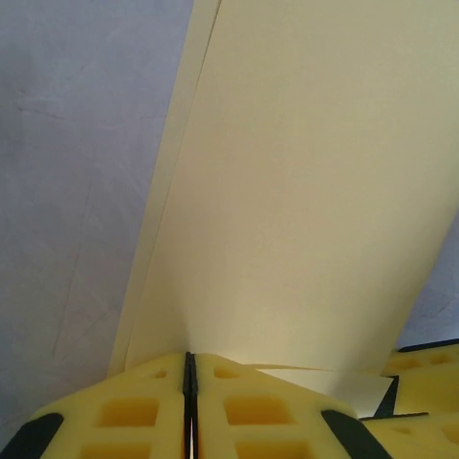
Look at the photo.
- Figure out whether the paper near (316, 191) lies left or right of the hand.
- Right.
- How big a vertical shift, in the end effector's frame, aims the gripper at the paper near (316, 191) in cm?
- About 3.7 centimetres up.
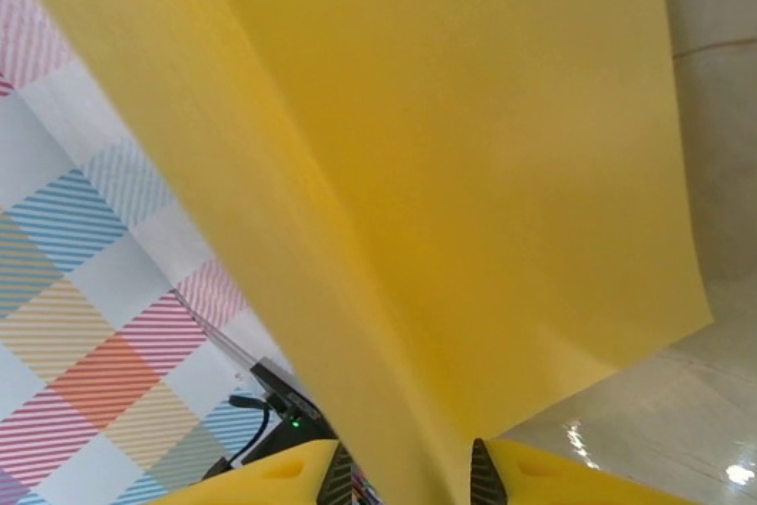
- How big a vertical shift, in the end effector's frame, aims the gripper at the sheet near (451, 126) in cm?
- About 5.3 centimetres up.
